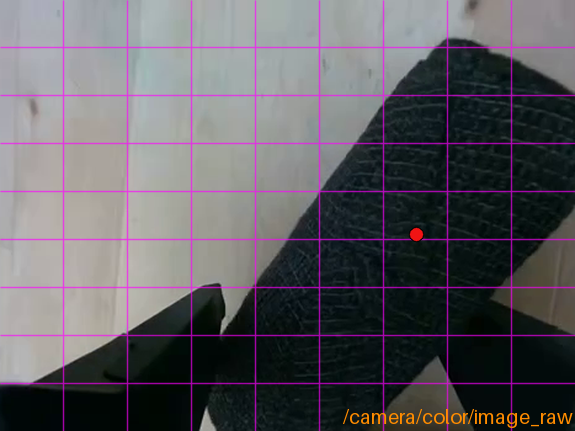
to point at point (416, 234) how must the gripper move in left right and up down right by 12 mm, up by 30 mm
